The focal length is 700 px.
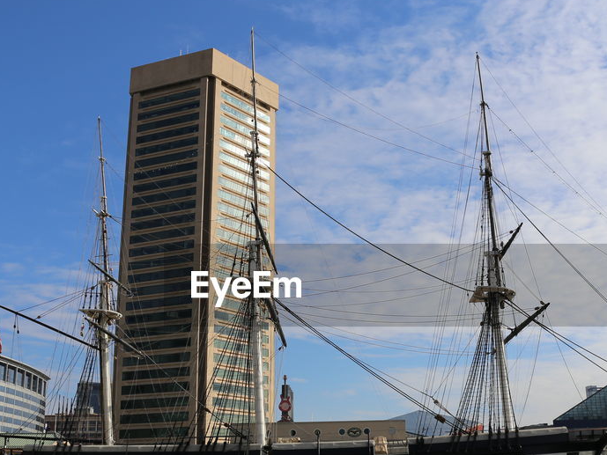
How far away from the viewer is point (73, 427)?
54.4m

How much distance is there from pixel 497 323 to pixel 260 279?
16.9 meters

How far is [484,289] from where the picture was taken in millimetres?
49572

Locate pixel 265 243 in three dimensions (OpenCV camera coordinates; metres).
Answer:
(-2.62, 1.21, 49.26)

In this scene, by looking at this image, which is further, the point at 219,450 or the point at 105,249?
the point at 105,249

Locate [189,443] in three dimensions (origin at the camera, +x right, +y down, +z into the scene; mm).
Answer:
(-7223, 13841, 43972)

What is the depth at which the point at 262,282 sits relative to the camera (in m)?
49.0

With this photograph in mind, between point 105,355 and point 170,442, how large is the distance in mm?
12944

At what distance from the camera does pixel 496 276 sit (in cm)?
5014

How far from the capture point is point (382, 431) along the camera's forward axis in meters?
65.8

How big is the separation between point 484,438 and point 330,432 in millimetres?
30403

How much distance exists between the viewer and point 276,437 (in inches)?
2587

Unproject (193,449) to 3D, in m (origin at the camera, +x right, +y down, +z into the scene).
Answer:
(-6.81, 13.80, 42.77)

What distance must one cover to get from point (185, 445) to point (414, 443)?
14109 millimetres

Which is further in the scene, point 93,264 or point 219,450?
point 93,264

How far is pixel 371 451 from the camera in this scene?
1570 inches

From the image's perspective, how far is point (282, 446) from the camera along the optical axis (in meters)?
41.9

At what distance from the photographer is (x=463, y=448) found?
39275mm

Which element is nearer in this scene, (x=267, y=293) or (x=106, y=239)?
(x=267, y=293)

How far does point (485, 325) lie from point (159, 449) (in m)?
23.7

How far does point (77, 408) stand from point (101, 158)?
2086 centimetres
